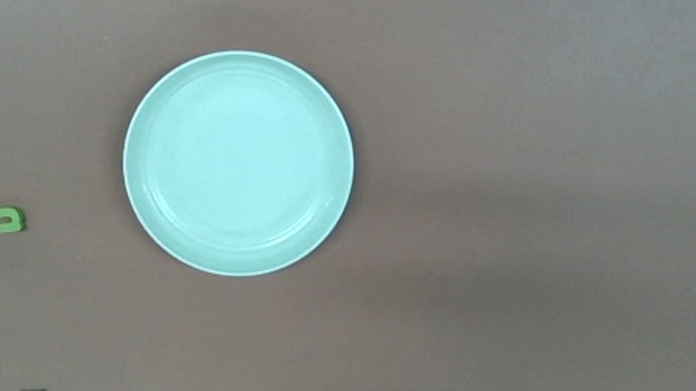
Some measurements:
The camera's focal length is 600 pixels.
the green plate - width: 201 mm
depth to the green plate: 540 mm
